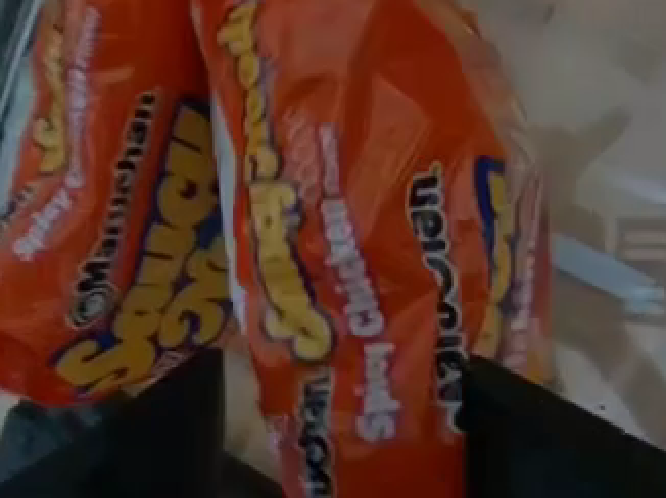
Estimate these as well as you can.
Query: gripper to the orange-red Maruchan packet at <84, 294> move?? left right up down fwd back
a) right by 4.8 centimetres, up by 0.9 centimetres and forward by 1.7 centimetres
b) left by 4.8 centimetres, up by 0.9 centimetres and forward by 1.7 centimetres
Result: b
